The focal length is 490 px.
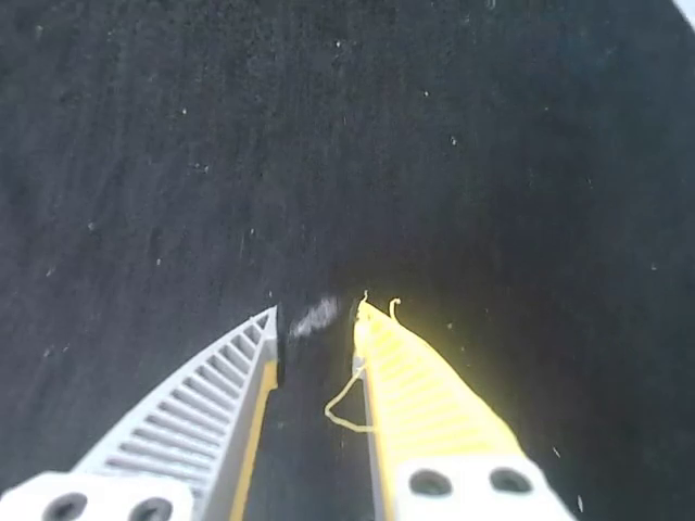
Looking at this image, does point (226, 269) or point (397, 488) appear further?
point (226, 269)

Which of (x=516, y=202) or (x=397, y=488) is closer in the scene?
(x=397, y=488)

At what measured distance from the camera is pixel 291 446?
0.512ft

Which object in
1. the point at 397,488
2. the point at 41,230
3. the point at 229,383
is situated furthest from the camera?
the point at 41,230

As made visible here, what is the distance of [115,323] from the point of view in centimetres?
15.2

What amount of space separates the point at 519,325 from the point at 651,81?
0.295 ft

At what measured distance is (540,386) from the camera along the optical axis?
15.7cm

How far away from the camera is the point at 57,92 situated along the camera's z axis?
0.491 feet

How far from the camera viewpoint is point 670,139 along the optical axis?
0.161 m

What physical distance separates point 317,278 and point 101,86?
0.288ft

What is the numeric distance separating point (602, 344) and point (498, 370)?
0.036m

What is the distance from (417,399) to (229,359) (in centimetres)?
4.4

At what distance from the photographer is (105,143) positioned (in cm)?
15.0

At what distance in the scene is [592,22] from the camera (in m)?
0.159

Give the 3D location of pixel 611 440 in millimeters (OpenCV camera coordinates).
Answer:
(89, 60, 161)

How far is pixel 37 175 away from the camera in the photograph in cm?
15.0

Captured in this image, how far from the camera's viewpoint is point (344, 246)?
15.6cm

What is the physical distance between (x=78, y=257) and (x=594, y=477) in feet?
0.578

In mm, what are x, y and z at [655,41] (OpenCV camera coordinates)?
(104, -69, 160)

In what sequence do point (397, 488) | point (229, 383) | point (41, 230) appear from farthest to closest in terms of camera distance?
point (41, 230) → point (229, 383) → point (397, 488)

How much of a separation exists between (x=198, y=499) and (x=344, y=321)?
0.087m

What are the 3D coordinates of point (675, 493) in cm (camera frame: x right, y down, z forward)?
(11.3, 8.0, 16.3)
